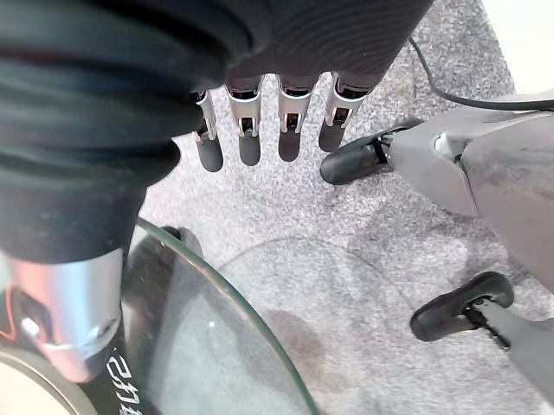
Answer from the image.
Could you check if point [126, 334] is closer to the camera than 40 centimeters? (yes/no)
Yes

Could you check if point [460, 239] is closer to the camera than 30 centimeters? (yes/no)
No

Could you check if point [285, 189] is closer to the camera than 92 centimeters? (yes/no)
Yes

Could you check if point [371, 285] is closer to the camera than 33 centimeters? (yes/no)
No

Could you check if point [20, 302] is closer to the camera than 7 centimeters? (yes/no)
Yes

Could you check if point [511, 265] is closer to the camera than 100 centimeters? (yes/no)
Yes

